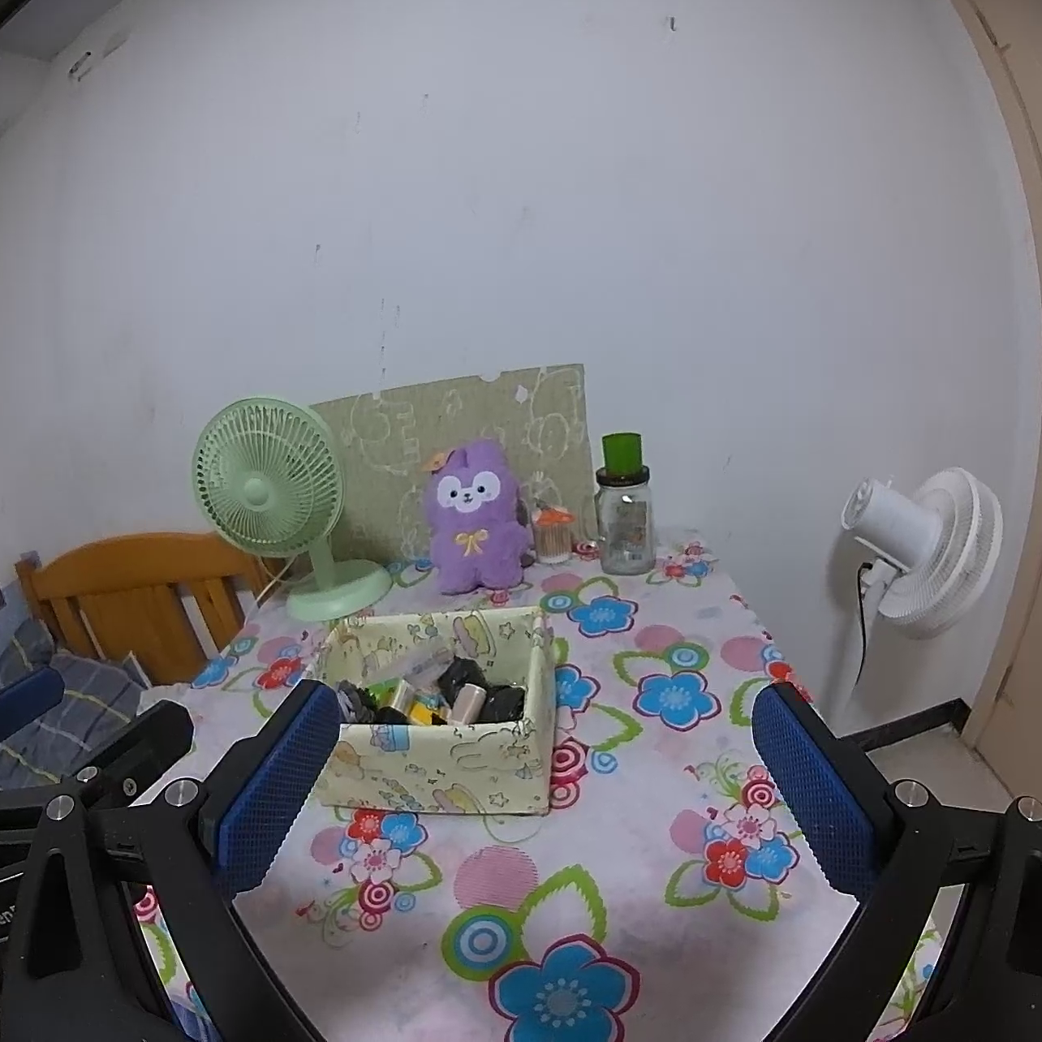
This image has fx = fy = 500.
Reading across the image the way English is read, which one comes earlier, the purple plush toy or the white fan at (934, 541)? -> The purple plush toy.
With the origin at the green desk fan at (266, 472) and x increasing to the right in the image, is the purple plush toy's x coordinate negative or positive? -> Positive.
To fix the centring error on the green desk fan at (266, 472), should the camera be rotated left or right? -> Left.
